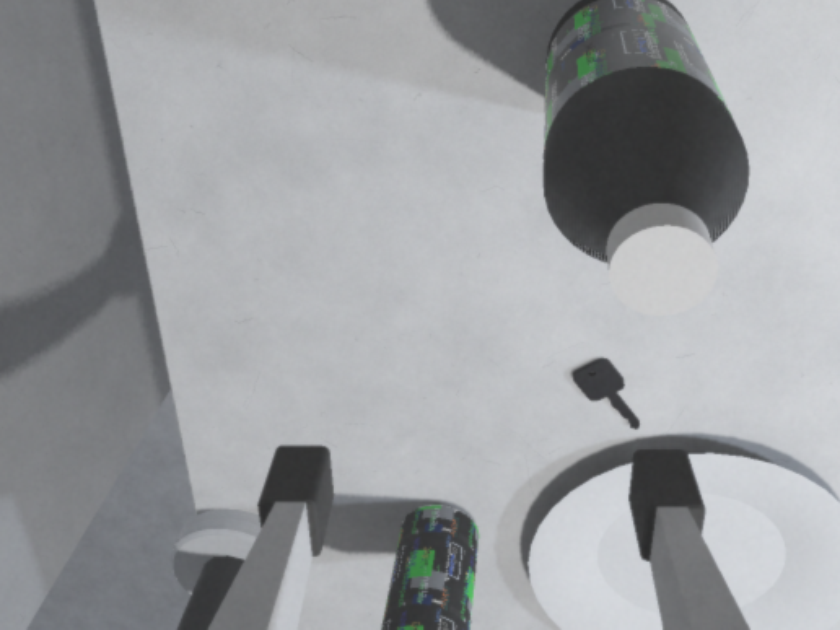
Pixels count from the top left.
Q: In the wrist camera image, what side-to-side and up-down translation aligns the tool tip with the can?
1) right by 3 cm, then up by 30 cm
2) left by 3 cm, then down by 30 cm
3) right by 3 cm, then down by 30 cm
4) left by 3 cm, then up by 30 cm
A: 2
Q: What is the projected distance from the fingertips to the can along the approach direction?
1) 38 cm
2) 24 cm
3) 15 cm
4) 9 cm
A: 2
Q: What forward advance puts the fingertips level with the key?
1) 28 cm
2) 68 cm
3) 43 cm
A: 1
